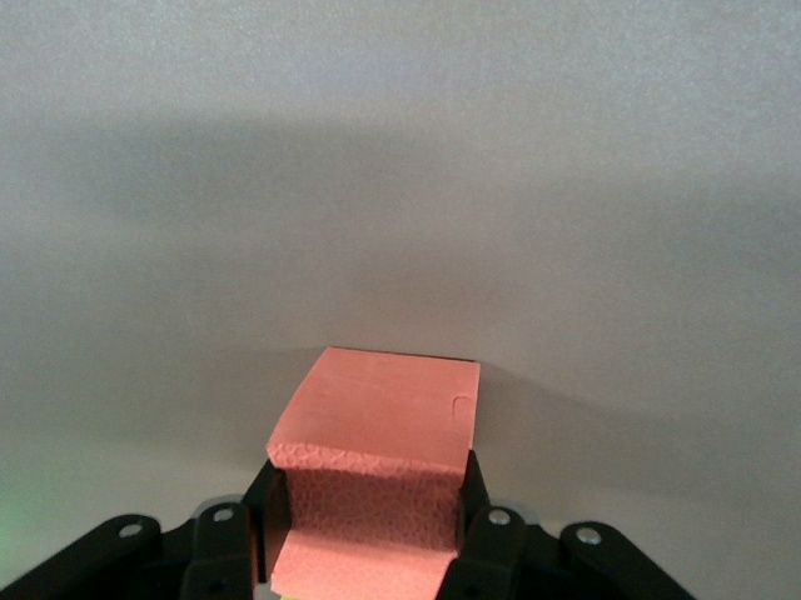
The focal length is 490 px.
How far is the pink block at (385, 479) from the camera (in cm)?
14.0
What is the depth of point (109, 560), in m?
0.096
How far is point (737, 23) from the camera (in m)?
0.130
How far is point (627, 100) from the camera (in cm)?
14.1
